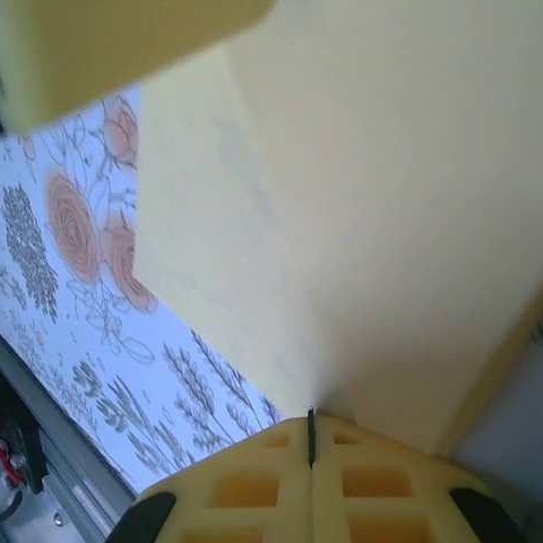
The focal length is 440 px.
Aligning the claw with the sheet seen at (394, 204) in the gripper's frame takes 1.2 cm to the right and 5.3 cm up.
From the lens, the sheet seen at (394, 204) is about 6.7 cm away.
